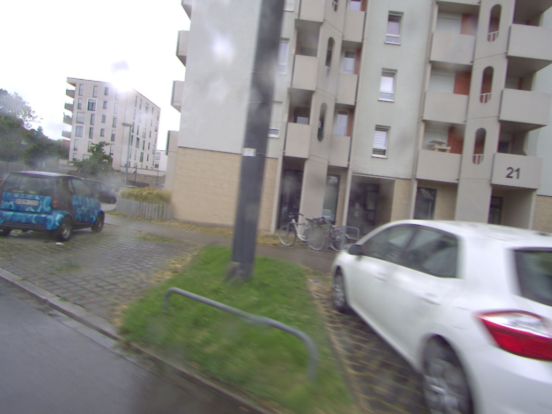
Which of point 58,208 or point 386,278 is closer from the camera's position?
point 386,278

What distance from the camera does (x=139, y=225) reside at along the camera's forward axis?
41.7 feet

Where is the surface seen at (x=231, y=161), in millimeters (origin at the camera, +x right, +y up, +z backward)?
(-1909, 1915, -14995)

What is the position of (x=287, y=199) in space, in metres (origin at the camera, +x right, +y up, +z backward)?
(0.53, 0.35, -15.91)

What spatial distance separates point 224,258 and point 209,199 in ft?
26.5

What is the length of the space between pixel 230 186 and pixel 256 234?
990 cm

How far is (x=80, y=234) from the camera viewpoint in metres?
9.80

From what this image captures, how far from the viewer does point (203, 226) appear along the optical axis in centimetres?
1428

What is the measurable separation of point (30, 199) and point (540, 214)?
788 inches

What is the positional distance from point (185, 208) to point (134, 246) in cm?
656

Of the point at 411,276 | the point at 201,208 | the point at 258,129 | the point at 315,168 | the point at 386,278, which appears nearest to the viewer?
the point at 411,276

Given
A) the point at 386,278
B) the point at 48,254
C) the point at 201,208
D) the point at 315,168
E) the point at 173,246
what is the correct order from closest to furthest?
the point at 386,278, the point at 48,254, the point at 173,246, the point at 315,168, the point at 201,208

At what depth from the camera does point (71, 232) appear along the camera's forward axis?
8.54m

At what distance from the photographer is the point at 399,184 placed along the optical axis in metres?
16.3

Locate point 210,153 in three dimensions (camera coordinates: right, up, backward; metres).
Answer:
(-2.82, 2.24, -15.04)

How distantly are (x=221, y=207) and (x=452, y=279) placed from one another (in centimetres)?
1279

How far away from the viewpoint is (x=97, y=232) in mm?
9980

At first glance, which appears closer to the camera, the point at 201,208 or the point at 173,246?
the point at 173,246

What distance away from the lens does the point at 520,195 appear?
15.1 metres

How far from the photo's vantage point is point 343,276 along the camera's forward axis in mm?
4791

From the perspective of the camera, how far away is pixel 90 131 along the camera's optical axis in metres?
75.9

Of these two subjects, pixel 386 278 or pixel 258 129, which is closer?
pixel 386 278

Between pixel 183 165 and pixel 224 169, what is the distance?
1759 millimetres
